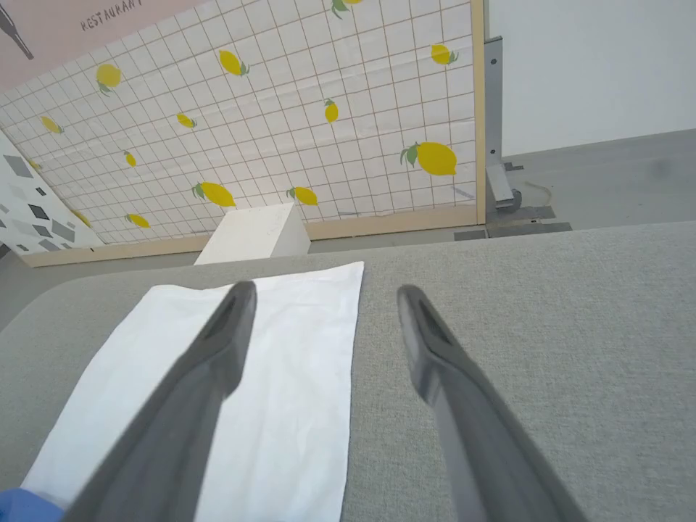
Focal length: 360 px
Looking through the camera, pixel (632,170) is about 92 cm away.
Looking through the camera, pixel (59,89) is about 82 cm away.
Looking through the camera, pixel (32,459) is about 30 cm away.
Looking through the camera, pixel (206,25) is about 69 cm away.
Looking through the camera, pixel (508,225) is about 89 cm away.
